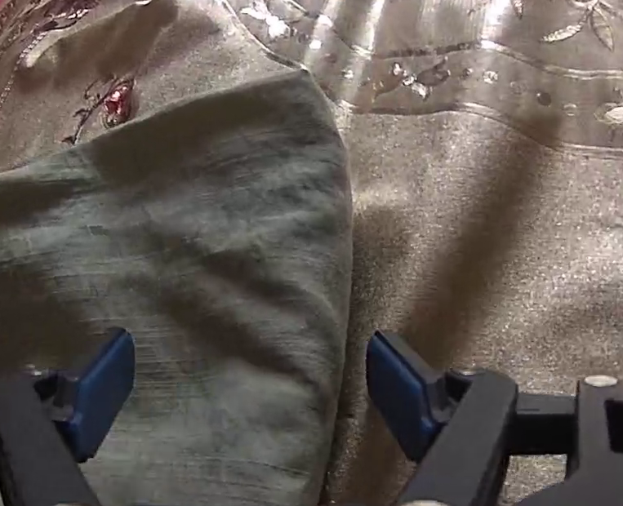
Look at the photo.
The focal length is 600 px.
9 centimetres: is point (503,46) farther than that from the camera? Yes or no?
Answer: yes
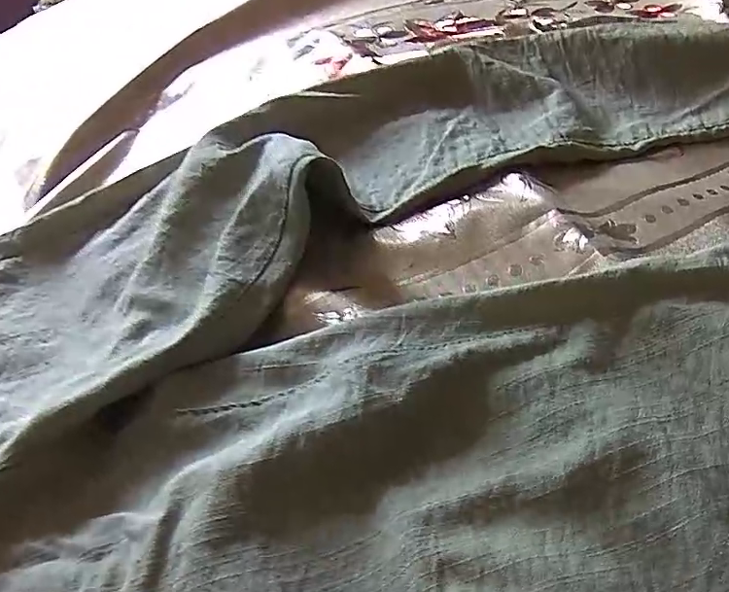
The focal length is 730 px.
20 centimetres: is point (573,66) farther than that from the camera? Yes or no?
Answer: yes
